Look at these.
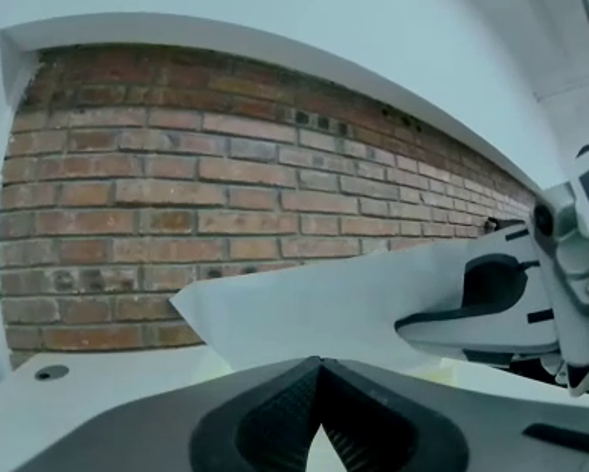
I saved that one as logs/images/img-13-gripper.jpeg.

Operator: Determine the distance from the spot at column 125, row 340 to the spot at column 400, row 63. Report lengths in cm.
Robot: 100.4
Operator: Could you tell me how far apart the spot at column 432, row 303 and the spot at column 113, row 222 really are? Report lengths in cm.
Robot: 54.2
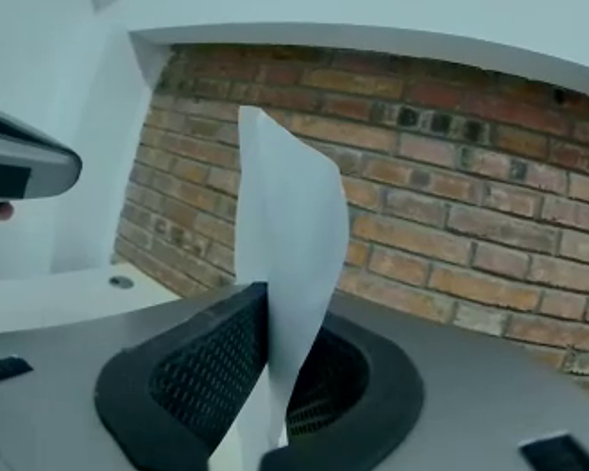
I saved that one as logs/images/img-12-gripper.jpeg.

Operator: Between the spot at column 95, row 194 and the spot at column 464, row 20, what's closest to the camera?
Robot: spot at column 464, row 20
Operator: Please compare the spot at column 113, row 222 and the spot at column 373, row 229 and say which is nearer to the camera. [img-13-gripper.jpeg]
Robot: spot at column 113, row 222
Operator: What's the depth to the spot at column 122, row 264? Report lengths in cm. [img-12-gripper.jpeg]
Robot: 71.9
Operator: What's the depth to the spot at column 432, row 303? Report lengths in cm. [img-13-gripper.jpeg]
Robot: 13.3
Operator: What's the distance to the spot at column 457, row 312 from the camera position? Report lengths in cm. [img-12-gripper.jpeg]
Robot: 50.9
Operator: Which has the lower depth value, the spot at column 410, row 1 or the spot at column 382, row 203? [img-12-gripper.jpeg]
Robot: spot at column 410, row 1
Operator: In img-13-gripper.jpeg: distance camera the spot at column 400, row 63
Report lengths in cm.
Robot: 56.8
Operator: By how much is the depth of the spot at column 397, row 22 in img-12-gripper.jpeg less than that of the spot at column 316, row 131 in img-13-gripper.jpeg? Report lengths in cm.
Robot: 26.7
